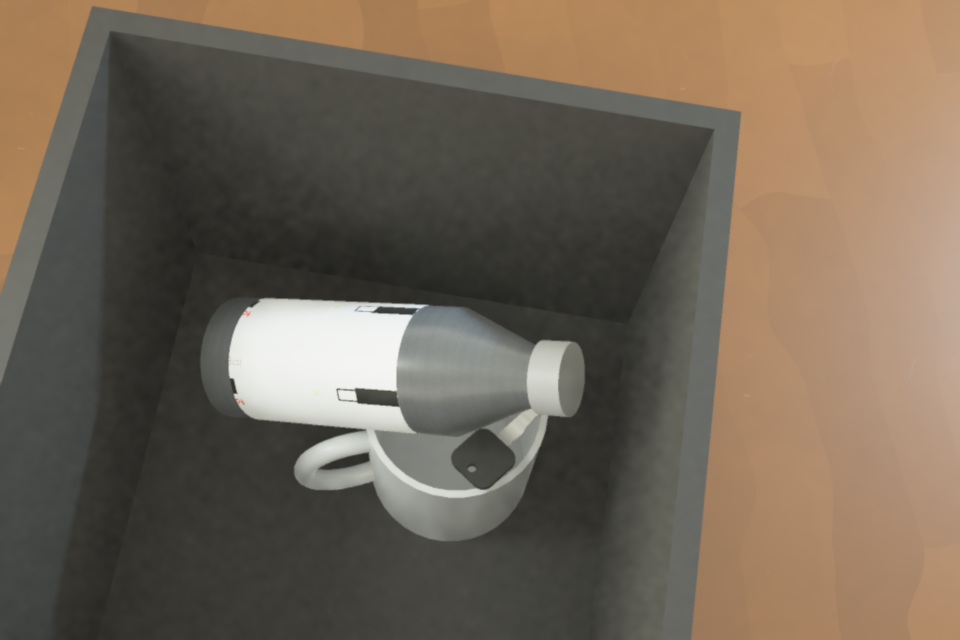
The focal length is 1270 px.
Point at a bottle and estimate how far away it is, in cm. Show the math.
Location: (381, 366)
Edges: (201, 354), (583, 380)
Span in the image = sqrt((583 - 201)**2 + (380 - 354)**2) = 383 px
Physical span ~ 16.6 cm
Distance from the camera = focal length * physical span / span in the image = 1270 * 16.6 / 383 = 55.0 cm
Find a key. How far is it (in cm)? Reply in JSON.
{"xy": [490, 452], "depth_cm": 56.1}
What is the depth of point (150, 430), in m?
0.663
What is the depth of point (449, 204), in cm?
59.6
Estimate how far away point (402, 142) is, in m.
0.547
